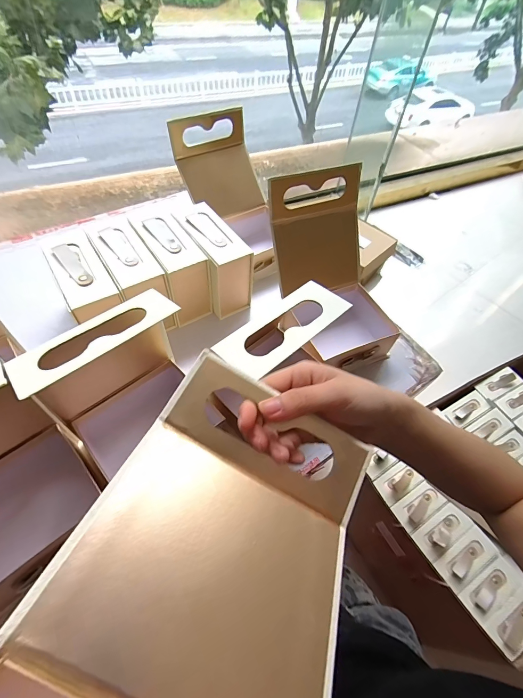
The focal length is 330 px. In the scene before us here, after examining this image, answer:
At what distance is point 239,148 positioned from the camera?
60.4 cm

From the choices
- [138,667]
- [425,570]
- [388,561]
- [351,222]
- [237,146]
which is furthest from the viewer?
[388,561]

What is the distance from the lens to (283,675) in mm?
153

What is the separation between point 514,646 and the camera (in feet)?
2.061

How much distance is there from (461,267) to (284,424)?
6.708 feet

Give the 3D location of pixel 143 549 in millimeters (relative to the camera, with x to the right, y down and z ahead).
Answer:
(-58, 99, 165)

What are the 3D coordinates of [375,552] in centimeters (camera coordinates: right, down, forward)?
(29.2, 52.1, 85.4)

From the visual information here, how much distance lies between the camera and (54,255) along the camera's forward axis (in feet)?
1.427

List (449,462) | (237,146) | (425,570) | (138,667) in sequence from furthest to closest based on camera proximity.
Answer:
1. (425,570)
2. (237,146)
3. (449,462)
4. (138,667)

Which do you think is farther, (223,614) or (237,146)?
(237,146)

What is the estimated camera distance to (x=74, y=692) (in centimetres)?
12.7

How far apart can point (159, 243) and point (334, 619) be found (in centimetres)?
44.8

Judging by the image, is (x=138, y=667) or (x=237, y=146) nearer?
(x=138, y=667)

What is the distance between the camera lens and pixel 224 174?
0.599 meters

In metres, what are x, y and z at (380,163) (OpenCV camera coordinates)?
(0.599, -0.939, 1.688)

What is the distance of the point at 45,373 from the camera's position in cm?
26.8

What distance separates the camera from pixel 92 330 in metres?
0.302

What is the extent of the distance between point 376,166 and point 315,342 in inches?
61.20

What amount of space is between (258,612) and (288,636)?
0.059 feet

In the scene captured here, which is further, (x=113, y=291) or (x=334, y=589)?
(x=113, y=291)

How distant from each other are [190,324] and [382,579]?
0.883 meters

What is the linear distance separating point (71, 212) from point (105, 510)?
70.09 inches

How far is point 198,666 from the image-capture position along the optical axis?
148 millimetres
